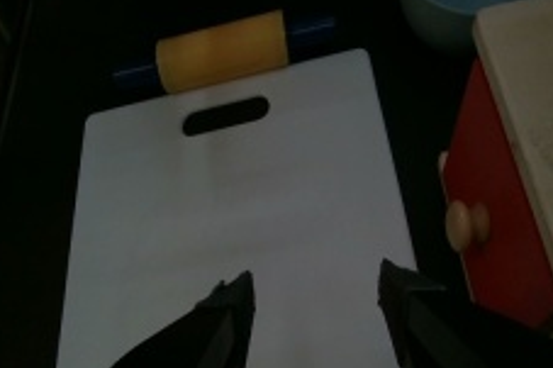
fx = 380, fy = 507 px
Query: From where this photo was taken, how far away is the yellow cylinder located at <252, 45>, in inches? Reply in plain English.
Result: Seen from the camera, the yellow cylinder located at <252, 45> lies at a depth of 12.6 in.
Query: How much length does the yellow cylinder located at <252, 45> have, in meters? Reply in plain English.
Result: The true length of the yellow cylinder located at <252, 45>, not its pixel size, is 0.106 m.
